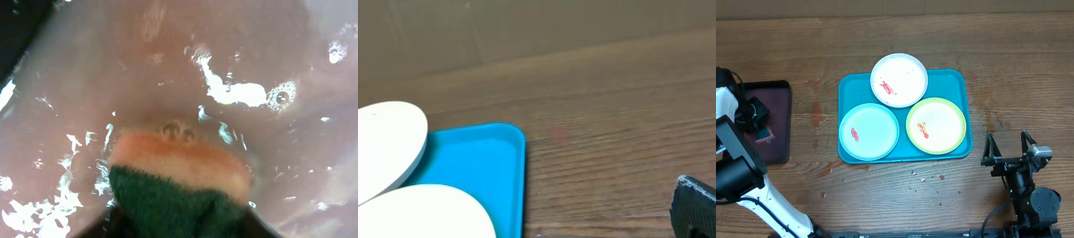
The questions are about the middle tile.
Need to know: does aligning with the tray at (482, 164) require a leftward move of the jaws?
Yep
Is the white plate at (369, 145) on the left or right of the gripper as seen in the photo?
Left
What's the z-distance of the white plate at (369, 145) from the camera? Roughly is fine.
18 inches
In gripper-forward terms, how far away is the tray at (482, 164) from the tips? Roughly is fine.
9 inches
